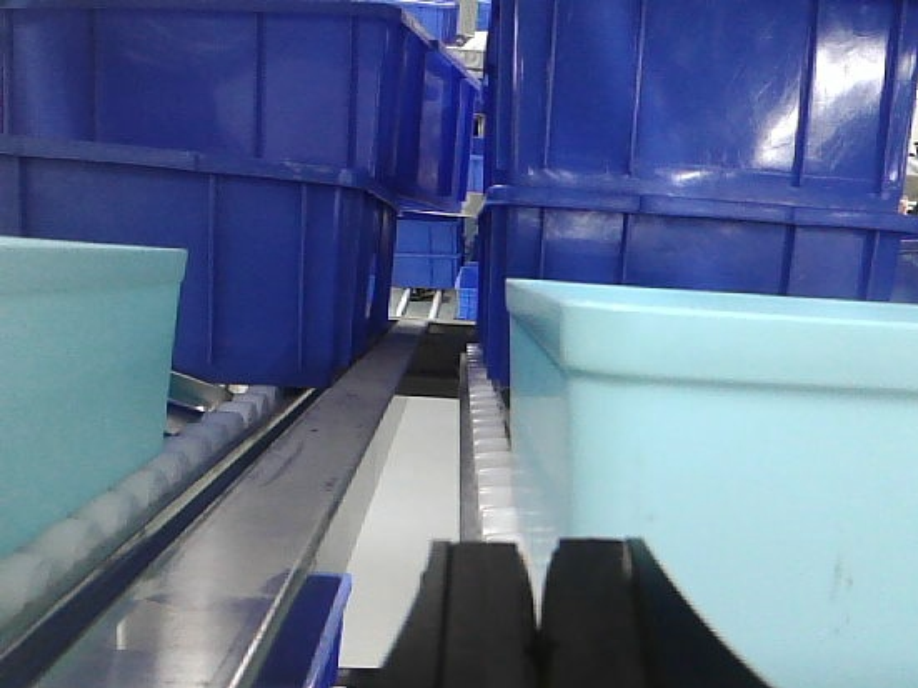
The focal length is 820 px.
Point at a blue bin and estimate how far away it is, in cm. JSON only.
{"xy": [284, 300], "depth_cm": 63.1}
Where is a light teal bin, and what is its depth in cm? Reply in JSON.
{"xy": [87, 309], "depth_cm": 36.7}
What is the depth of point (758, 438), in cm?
23.9
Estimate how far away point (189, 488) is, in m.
0.433
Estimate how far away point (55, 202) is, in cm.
61.9
